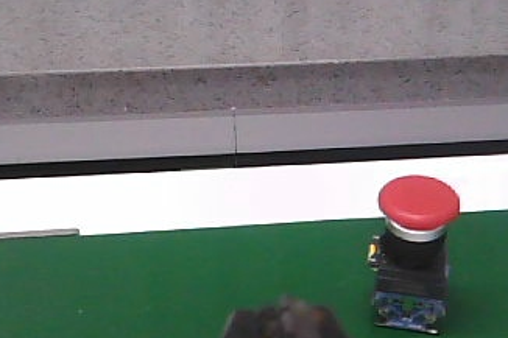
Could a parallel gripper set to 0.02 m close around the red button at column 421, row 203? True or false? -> False.
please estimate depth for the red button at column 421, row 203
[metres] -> 0.365
